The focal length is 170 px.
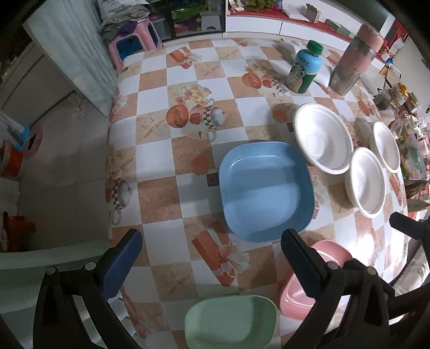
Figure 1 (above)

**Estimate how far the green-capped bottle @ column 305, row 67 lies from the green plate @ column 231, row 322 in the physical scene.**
Estimated: 45.0 centimetres.

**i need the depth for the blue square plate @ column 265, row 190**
23.6 centimetres, roughly.

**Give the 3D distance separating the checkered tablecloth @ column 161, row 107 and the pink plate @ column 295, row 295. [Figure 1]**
Around 40.5 centimetres, point to point.

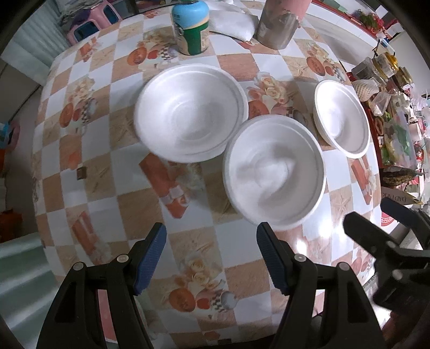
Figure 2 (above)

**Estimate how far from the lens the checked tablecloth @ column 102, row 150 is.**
About 20.4 centimetres from the camera.

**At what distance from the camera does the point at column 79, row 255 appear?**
About 19.7 centimetres from the camera.

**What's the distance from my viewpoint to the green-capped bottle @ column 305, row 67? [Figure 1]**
I'd estimate 20.7 centimetres.

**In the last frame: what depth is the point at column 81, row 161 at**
20.2 centimetres from the camera.

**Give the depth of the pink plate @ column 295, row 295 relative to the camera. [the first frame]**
About 19.8 centimetres.

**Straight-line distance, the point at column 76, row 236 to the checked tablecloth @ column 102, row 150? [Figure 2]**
Around 15.3 centimetres.

